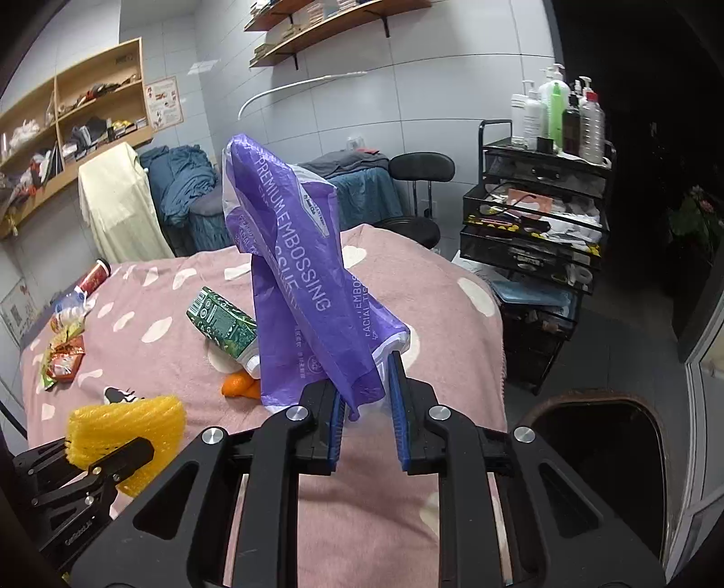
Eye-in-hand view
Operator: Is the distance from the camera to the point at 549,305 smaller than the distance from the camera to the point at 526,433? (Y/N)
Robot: N.
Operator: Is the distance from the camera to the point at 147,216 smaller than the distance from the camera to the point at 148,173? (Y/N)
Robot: Y.
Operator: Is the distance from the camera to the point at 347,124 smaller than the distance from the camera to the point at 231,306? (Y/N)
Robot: N.
